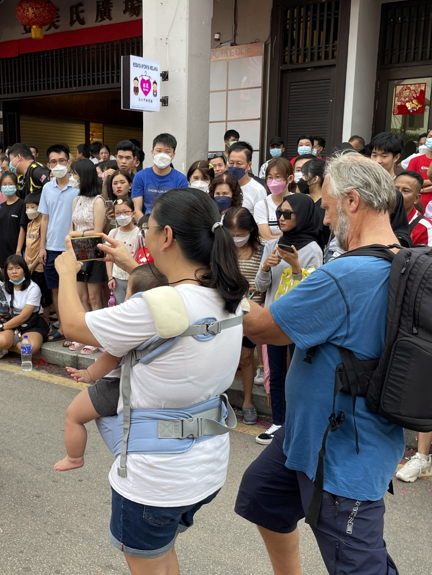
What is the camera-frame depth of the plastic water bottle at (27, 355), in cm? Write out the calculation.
Opposite edges: (25, 335), (27, 371)
Physical span parallel to the image plane ≈ 35.7 cm
Span in the image = √((27 - 25)² + (371 - 335)²) = 36 px
Focal length ≈ 670 px
Depth = focal length · physical span / span in the image = 670 · 35.7 / 36 = 664.4 cm
